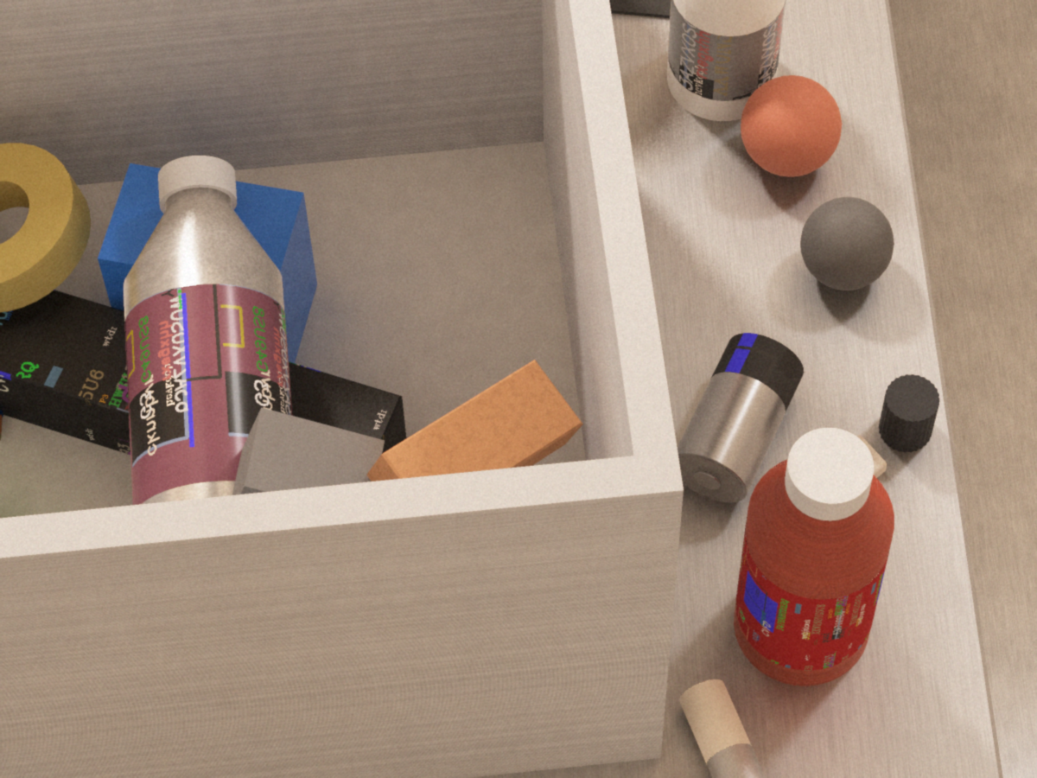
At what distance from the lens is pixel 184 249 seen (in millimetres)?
1006

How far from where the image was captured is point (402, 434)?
3.543ft

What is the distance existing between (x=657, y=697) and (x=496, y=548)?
14.4 cm

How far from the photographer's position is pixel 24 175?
3.538 feet

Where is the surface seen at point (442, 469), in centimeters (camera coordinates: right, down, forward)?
(-2.6, 2.8, 93.3)

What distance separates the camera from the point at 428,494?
32.89 inches

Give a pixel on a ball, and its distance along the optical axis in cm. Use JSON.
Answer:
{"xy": [847, 243], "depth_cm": 109.8}

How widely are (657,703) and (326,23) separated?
306 millimetres

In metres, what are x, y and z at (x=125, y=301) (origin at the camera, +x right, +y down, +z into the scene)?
(-0.149, -0.033, 1.020)

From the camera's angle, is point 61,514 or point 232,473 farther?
point 232,473

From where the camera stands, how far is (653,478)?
0.837 meters

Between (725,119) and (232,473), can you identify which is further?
(725,119)

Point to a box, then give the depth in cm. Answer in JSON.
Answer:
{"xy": [487, 431], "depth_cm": 94.5}

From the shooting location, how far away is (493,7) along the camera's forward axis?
108.0 cm

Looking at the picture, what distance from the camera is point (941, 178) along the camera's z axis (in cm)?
219.0

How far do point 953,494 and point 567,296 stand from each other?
6.91 inches

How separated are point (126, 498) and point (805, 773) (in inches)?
11.46

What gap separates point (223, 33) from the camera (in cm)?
107.6

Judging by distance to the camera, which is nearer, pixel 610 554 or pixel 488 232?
pixel 610 554
